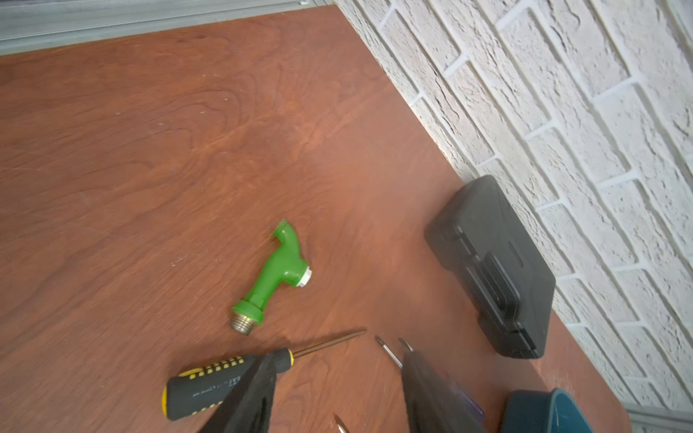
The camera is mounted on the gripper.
Does the black hard case seen at (483, 258) or the black-and-yellow screwdriver seen at (202, 389) sit farther from the camera?
a: the black hard case
b: the black-and-yellow screwdriver
=> a
From where this photo was taken, how far away is point (100, 397)?
a: 164 millimeters
b: 307 millimeters
=> a
Estimate the distance that separates the black hard case seen at (483, 258) and the black-and-yellow screwdriver seen at (202, 389).
a: 366 millimeters
b: 172 millimeters
=> a
Estimate the real-world distance between point (217, 244) and point (356, 132).
a: 118 millimeters
b: 54 millimeters
c: 25 millimeters
d: 257 millimeters
=> d
Estimate the distance from the camera to point (86, 366).
a: 1440 millimeters
b: 340 millimeters
c: 700 millimeters
d: 165 millimeters
=> d
